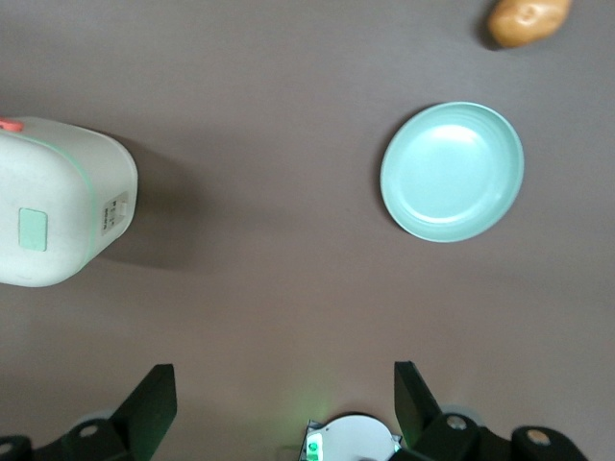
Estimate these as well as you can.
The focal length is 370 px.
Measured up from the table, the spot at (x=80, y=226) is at 160 millimeters.
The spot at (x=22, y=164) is 176 millimeters above the table.
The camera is 533 millimeters above the table.
